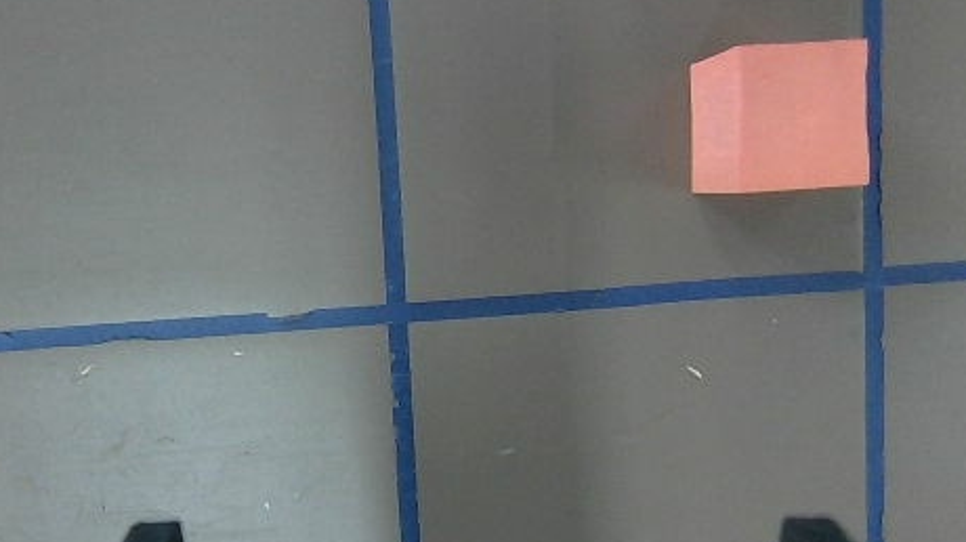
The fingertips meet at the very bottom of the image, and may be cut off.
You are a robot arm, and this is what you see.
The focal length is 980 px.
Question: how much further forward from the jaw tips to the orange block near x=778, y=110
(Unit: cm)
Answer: ~28.5cm

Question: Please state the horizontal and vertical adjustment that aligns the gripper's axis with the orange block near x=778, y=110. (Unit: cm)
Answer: Right: 14.0cm, then up: 6.4cm

